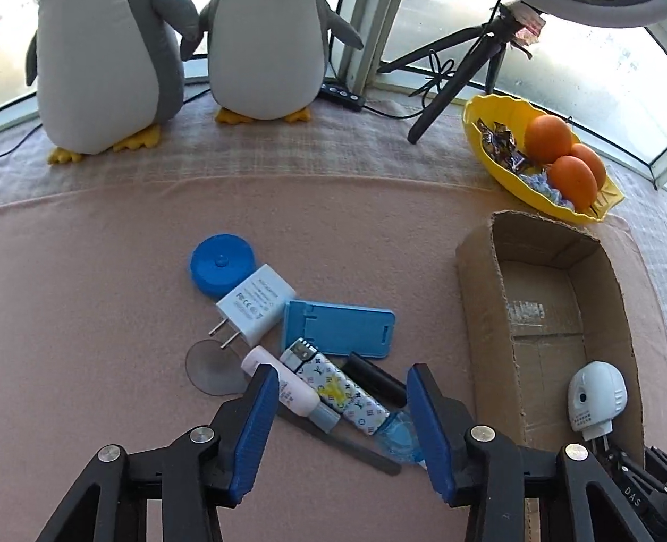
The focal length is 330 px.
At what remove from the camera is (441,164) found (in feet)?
1.12

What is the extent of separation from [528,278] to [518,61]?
0.36m

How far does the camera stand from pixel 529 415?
8.58 inches

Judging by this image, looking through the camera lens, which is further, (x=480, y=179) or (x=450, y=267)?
(x=480, y=179)

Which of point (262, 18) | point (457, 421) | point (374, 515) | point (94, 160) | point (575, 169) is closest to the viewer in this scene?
point (457, 421)

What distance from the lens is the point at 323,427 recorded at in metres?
0.19

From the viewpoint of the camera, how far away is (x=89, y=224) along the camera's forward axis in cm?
23.6

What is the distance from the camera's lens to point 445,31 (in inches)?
13.25

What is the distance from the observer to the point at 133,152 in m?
0.28

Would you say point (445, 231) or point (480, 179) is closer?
point (445, 231)

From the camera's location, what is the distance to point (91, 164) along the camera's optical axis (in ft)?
0.88

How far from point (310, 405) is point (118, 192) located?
25.6 centimetres

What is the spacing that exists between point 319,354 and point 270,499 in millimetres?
106

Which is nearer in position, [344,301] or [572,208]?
[344,301]

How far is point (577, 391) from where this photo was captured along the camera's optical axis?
0.21m

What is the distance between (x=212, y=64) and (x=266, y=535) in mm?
397

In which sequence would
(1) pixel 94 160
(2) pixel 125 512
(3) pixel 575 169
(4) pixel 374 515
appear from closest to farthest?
(2) pixel 125 512 < (4) pixel 374 515 < (1) pixel 94 160 < (3) pixel 575 169

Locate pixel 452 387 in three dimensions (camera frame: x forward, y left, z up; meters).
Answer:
(0.227, -0.091, -0.089)

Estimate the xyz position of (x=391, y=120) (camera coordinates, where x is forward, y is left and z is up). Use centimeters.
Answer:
(36.4, -6.9, 18.3)

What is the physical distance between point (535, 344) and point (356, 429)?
180 millimetres

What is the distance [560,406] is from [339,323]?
22.1 cm

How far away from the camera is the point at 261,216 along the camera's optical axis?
26.7 centimetres

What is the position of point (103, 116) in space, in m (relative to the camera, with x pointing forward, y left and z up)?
(0.239, 0.229, 0.157)
